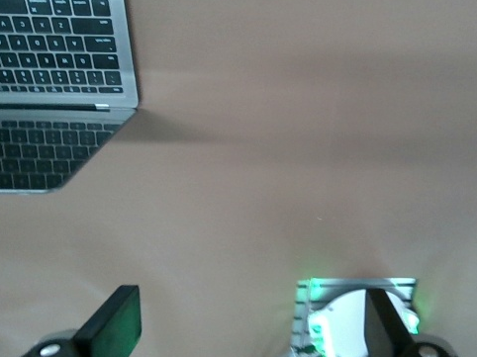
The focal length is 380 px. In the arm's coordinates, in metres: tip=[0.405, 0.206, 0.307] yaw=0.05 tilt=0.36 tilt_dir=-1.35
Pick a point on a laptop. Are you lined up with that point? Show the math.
Laptop: at (50, 85)
Where the gripper would land: (249, 84)
Gap right in the picture: about -0.222 m
Gap up in the picture: about 0.007 m
Picture right, in the arm's axes = (cos(yaw), sin(yaw)) = (cos(0.05), sin(0.05)) = (0.999, 0.050)
Picture up, in the arm's axes = (-sin(yaw), cos(yaw)) = (-0.050, 0.999)
Move = gap right * picture right + gap up * picture up = -0.222 * (0.999, 0.050) + 0.007 * (-0.050, 0.999) = (-0.222, -0.004) m
Target = tip + move = (0.405, 0.206) + (-0.222, -0.004) = (0.183, 0.202) m
Distance to move = sqrt((-0.222)^2 + (-0.004)^2) = 0.222 m
Lined up (within 0.02 m)? 0.222 >= 0.02, so no
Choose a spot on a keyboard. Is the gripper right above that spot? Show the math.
Keyboard: at (35, 44)
Where the gripper would land: (249, 84)
Gap right in the picture: about -0.224 m
Gap up in the picture: about 0.053 m
Picture right, in the arm's axes = (cos(yaw), sin(yaw)) = (cos(0.05), sin(0.05)) = (0.999, 0.050)
Picture up, in the arm's axes = (-sin(yaw), cos(yaw)) = (-0.050, 0.999)
Move = gap right * picture right + gap up * picture up = -0.224 * (0.999, 0.050) + 0.053 * (-0.050, 0.999) = (-0.226, 0.042) m
Target = tip + move = (0.405, 0.206) + (-0.226, 0.042) = (0.179, 0.248) m
Distance to move = sqrt((-0.226)^2 + 0.042^2) = 0.230 m
Lined up (within 0.02 m)? 0.230 >= 0.02, so no
